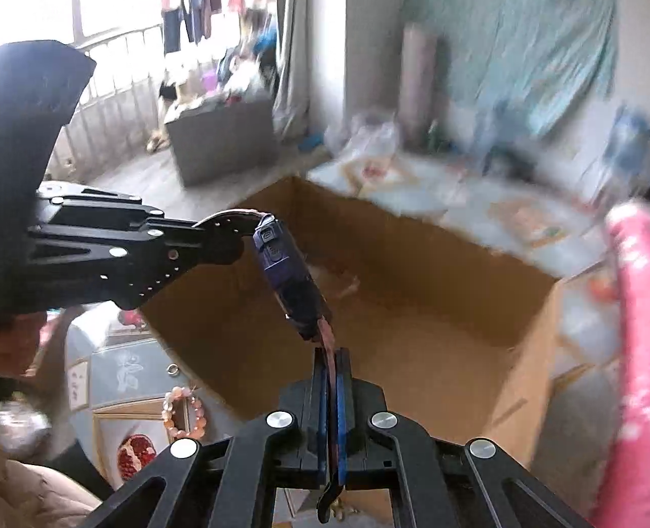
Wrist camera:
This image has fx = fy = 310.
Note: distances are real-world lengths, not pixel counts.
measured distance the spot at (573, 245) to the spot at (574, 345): 0.6 ft
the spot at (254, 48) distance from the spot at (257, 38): 0.3 ft
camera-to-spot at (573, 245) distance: 1.2 ft
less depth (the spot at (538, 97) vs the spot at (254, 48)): the spot at (538, 97)
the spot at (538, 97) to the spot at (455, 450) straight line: 6.2 ft
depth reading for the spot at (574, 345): 0.8 ft
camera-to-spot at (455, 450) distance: 0.2 ft
